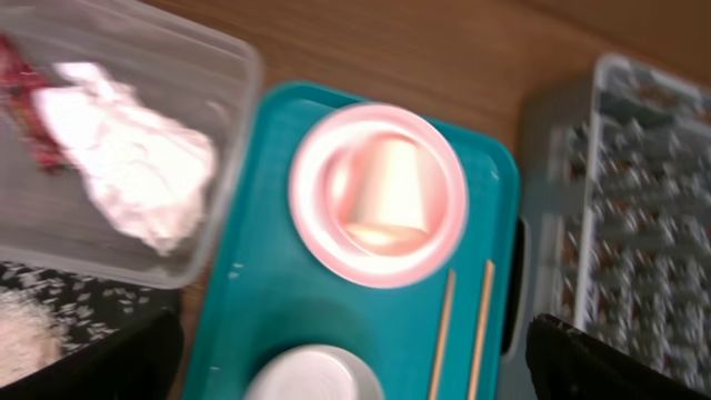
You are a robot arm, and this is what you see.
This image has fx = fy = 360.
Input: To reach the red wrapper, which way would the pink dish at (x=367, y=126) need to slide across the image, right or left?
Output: left
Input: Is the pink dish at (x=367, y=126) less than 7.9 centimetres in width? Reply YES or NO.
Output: NO
